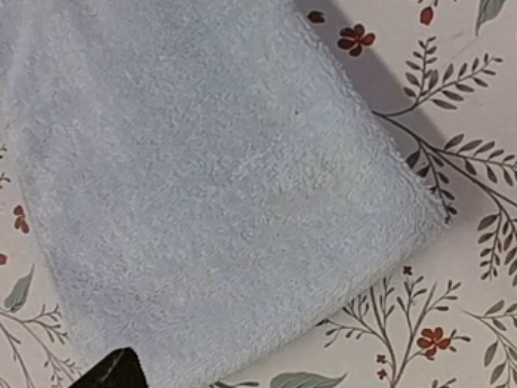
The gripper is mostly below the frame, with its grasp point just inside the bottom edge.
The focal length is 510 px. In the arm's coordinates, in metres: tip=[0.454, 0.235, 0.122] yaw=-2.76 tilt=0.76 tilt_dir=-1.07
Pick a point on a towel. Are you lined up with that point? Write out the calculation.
Towel: pixel (218, 193)
Spot straight below the gripper: (369, 326)
Error right in the picture ~ -0.063 m
Error up in the picture ~ 0.058 m
Picture right, in the arm's axes = (cos(yaw), sin(yaw)) = (cos(-2.76), sin(-2.76)) = (-0.928, -0.372)
Picture up, in the arm's axes = (-sin(yaw), cos(yaw)) = (0.372, -0.928)
Move = error right * picture right + error up * picture up = -0.063 * (-0.928, -0.372) + 0.058 * (0.372, -0.928) = (0.080, -0.030) m
Target = tip + move = (0.454, 0.235) + (0.080, -0.030) = (0.534, 0.205) m
Distance to move = sqrt(0.080**2 + (-0.030)**2) = 0.085 m
Lined up (within 0.02 m)? 0.085 >= 0.02, so no
